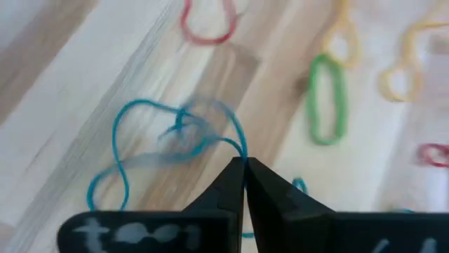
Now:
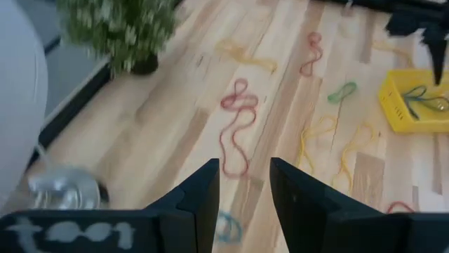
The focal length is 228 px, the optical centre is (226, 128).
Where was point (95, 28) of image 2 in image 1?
out of view
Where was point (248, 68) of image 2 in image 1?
out of view
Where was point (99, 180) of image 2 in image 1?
out of view
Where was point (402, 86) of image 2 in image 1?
out of view
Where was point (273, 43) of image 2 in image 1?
out of view
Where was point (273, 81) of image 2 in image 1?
out of view
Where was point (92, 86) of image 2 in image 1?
out of view
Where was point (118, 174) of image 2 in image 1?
out of view
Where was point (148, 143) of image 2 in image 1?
out of view
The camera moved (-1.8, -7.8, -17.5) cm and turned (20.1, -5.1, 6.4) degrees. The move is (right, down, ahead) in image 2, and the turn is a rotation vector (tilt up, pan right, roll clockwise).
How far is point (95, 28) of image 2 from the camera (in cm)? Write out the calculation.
In image 1: out of view, so can't triangulate
Depth by eye ≈ 30.6 cm
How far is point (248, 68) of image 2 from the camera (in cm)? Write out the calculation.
In image 1: out of view, so can't triangulate
Depth by eye ≈ 48.5 cm
